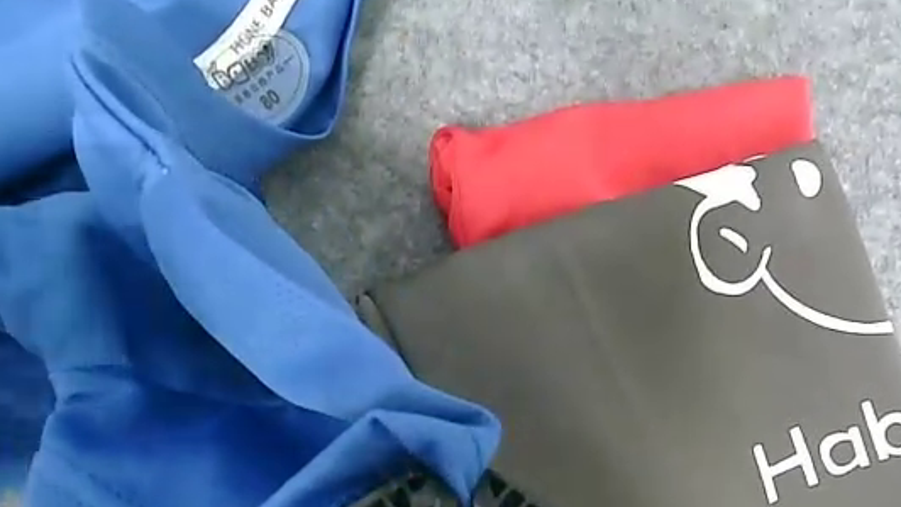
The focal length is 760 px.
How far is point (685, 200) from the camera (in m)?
0.212
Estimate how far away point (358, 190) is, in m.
0.257
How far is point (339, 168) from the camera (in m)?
0.256
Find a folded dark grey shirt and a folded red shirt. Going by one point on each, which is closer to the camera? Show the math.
Folded dark grey shirt: pixel (688, 463), depth ~ 21.5 cm
Folded red shirt: pixel (619, 151), depth ~ 25.8 cm
Depths: 21.5 < 25.8
Answer: folded dark grey shirt
